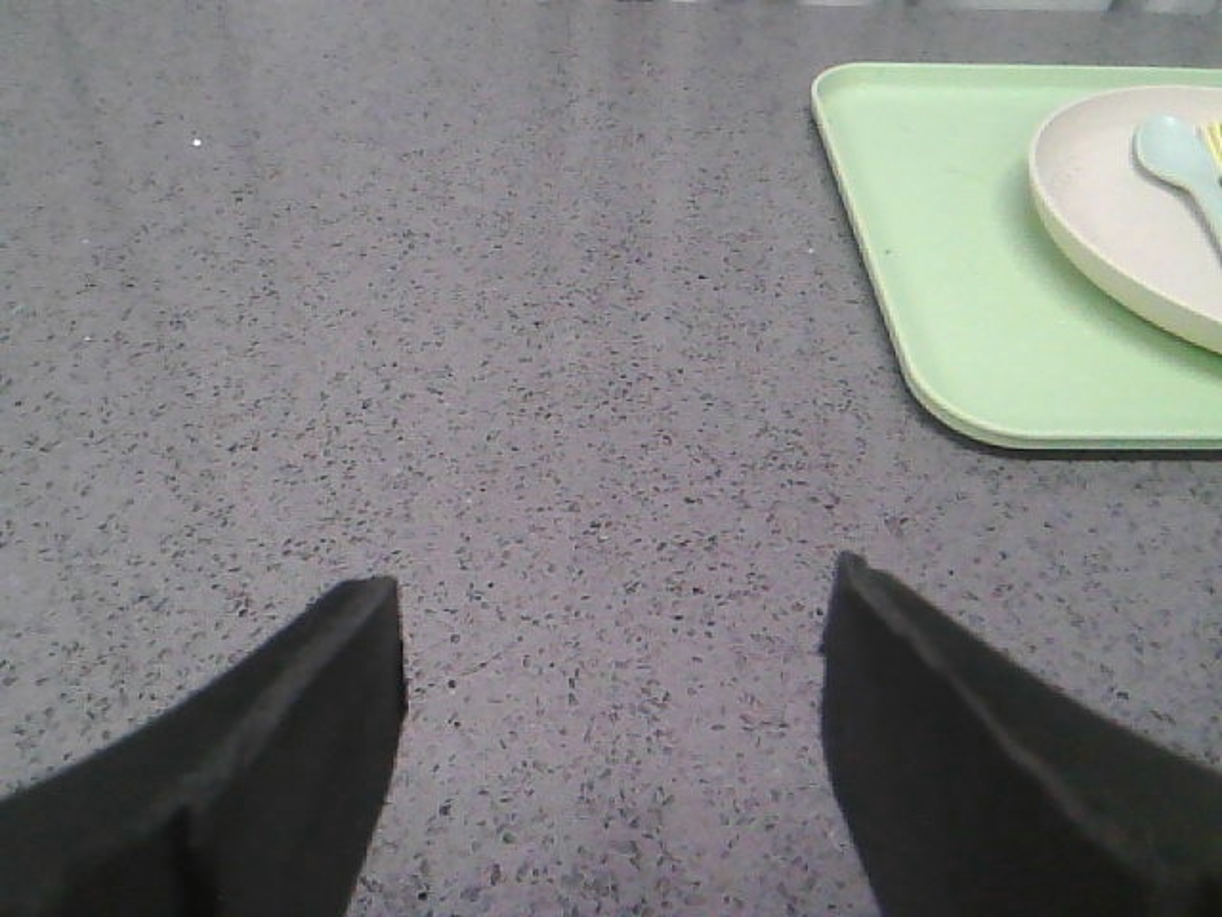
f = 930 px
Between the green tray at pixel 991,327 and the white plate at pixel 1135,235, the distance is 10.0cm.
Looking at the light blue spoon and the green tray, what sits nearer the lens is the green tray.
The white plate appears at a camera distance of 40.5cm.
